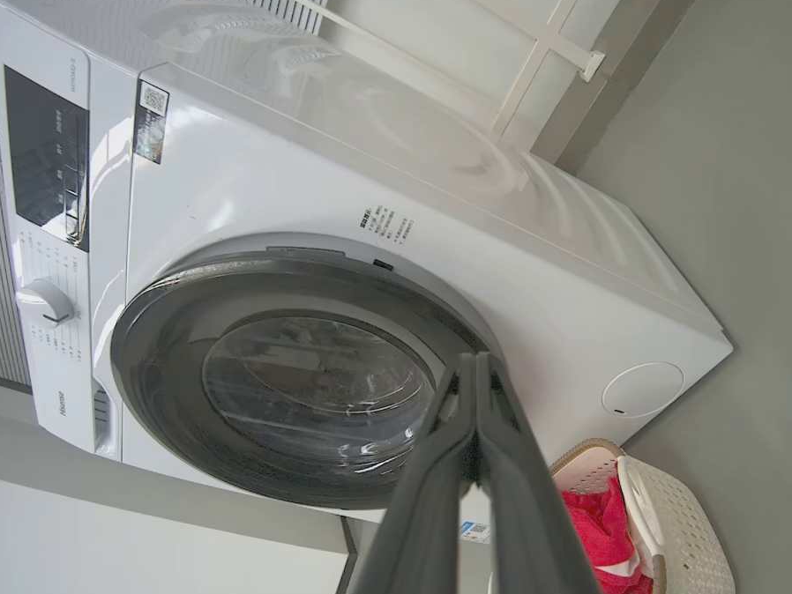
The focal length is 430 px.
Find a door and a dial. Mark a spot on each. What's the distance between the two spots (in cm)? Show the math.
Door: pixel (162, 367), depth ~ 47.4 cm
Dial: pixel (48, 301), depth ~ 45.9 cm
Difference in the image plane ~ 14.0 cm
Depth difference = 47.4 - 45.9 = 1.5 cm
Distance = sqrt(difference in the image plane**2 + depth difference**2) = sqrt(14.0**2 + 1.5**2) = 14.1 cm
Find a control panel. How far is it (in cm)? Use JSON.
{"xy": [43, 166], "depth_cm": 38.1}
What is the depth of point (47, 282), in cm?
44.9
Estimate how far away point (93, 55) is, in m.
0.332
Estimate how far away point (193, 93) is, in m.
0.357
